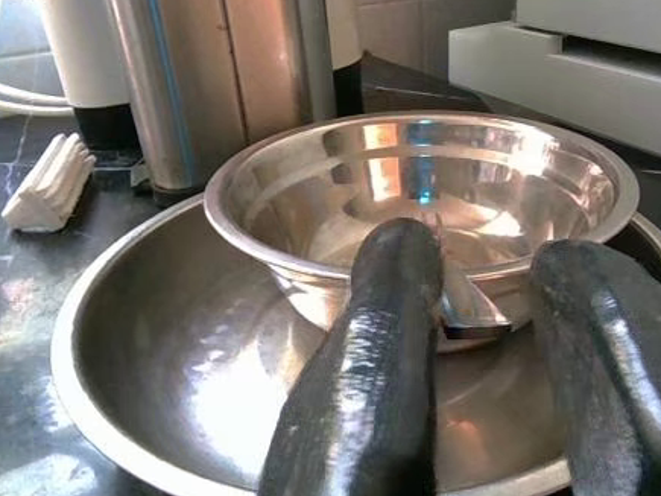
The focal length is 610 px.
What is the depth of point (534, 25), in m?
0.496
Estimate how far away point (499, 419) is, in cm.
17.5
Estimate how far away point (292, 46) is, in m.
0.323
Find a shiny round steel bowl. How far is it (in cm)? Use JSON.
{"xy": [511, 186], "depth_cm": 23.8}
